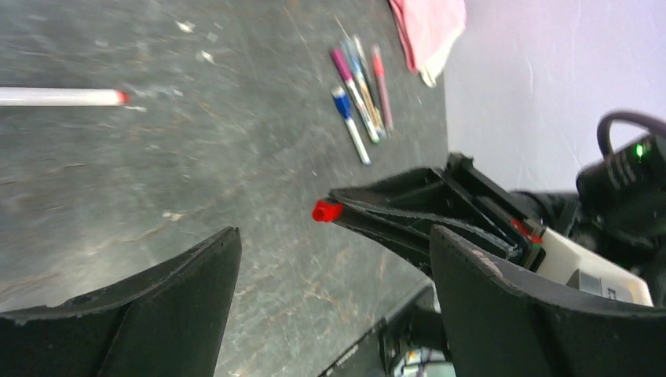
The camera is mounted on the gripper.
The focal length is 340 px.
Input: How far must you still advance to be level with the blue cap seen at (341, 98)? Report lengths in centimetres. No need to be exact. Answer in JSON.
Output: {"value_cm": 26}
